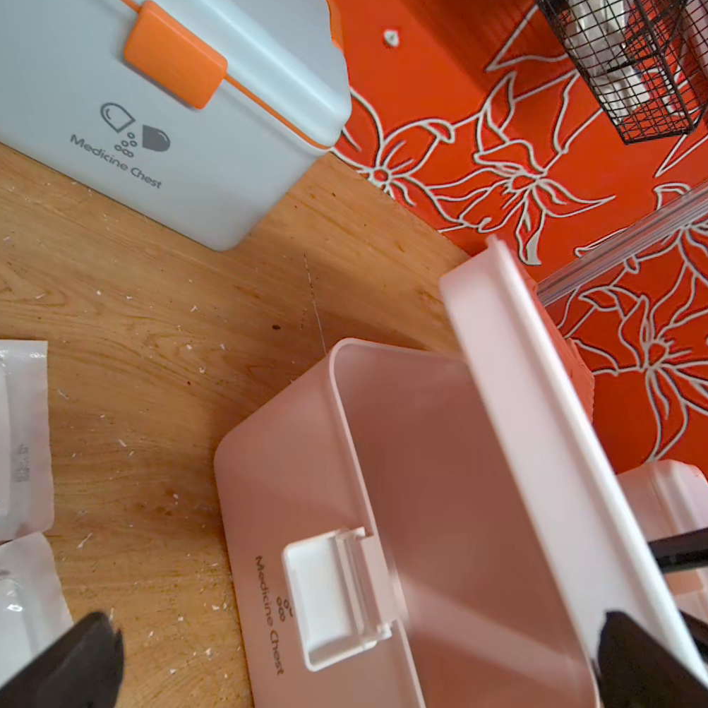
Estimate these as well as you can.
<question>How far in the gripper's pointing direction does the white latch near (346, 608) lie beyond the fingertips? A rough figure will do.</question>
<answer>7 cm</answer>
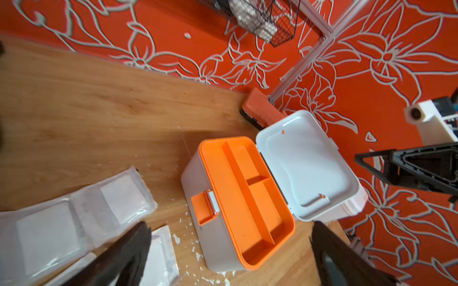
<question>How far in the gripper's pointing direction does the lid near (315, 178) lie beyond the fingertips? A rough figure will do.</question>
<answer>24 cm</answer>
